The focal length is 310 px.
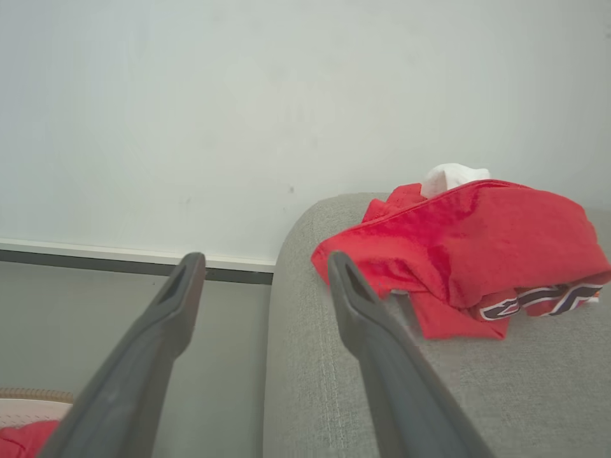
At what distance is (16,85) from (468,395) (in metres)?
0.700

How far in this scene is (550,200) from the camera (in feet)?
0.711

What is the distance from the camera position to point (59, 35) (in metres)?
0.419

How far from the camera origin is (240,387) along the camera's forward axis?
51.3cm

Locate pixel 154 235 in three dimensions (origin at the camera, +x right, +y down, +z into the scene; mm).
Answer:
(-311, 13, 614)

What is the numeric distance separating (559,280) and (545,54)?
0.417 m

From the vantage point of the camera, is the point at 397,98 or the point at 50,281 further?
the point at 50,281

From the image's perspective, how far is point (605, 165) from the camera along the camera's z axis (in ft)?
1.781

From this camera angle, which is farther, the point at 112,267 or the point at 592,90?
the point at 112,267

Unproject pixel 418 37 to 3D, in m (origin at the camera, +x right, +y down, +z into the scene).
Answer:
(0.150, -0.257, 0.443)

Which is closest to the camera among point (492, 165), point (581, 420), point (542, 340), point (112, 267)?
point (581, 420)

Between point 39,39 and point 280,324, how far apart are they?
531mm

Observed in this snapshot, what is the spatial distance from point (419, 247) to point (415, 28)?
0.336 m

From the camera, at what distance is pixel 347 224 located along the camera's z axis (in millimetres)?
360

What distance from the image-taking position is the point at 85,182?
0.545 m

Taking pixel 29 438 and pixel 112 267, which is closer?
pixel 29 438

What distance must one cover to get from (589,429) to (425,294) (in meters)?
0.122

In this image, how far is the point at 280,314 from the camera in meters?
0.348

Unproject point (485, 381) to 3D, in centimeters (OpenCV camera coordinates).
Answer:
(12.0, 10.2, 20.6)

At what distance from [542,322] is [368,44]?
1.287 ft

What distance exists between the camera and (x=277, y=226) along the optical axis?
0.608 meters

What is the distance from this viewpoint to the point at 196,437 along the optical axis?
442 millimetres

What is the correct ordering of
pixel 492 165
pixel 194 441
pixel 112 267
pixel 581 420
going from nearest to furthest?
1. pixel 581 420
2. pixel 194 441
3. pixel 492 165
4. pixel 112 267
